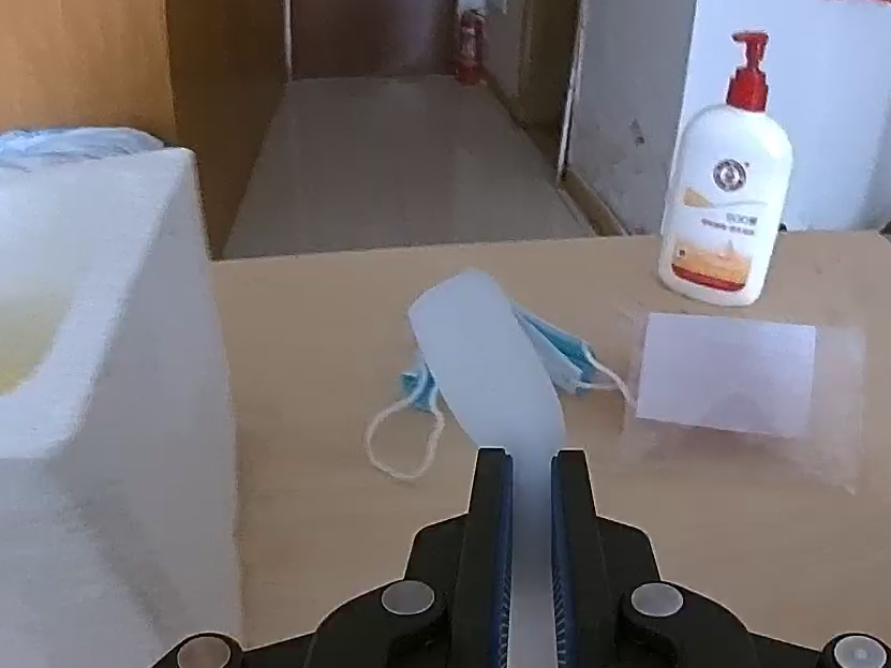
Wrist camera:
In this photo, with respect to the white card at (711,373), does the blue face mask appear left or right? left
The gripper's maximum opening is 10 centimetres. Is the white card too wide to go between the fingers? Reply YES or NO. NO
